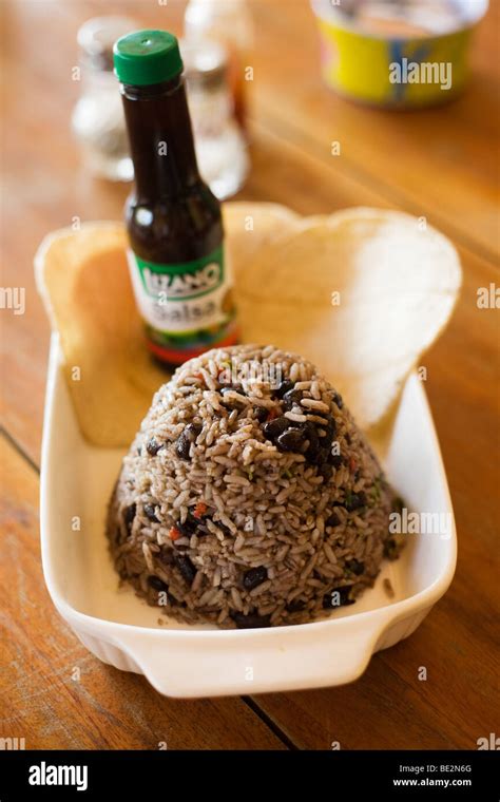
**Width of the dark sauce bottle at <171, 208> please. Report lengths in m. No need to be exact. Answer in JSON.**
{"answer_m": 0.04}

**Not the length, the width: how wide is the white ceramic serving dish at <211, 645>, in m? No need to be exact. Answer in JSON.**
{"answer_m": 0.13}

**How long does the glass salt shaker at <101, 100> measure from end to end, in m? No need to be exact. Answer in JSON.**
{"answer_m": 0.09}

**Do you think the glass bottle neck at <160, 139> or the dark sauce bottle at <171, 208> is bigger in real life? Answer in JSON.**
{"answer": "dark sauce bottle"}

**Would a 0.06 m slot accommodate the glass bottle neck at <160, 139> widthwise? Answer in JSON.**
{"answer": true}

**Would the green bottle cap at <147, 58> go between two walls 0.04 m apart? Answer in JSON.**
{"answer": true}

